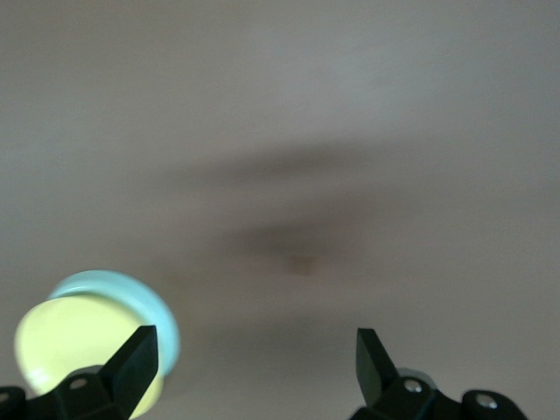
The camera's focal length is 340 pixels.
Depth to the yellow plate seen at (x=65, y=341), please. I need it in inches. Tell me briefly. Answer: The yellow plate seen at (x=65, y=341) sits about 15.9 in away.
Please tell me the depth of pixel (x=119, y=317) as seen from the camera. I need it in inches. Tell me briefly. Answer: Around 15.3 in.
What's the camera depth reading for pixel (x=394, y=302), in inches? Tell me briefly. Answer: Depth: 15.4 in.
distance from the yellow plate seen at (x=65, y=341) to pixel (x=119, y=317), in inches? Tell me briefly. Answer: roughly 3.3 in
What's the spatial distance between pixel (x=490, y=42) and pixel (x=312, y=51), in inches? Tell me briefly. Answer: About 6.5 in, straight-line.
